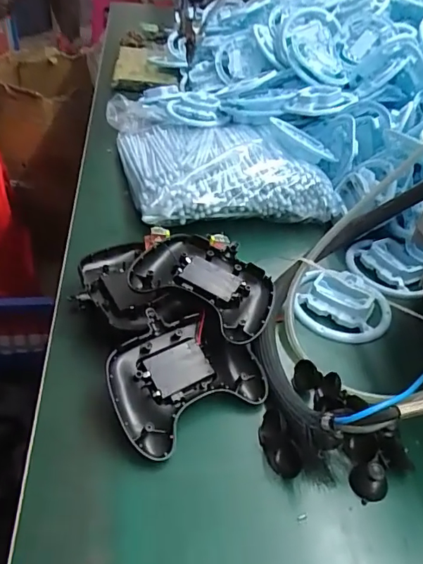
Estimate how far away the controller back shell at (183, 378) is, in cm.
39.4
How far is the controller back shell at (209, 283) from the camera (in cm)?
43.5
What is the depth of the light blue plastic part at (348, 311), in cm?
48.5
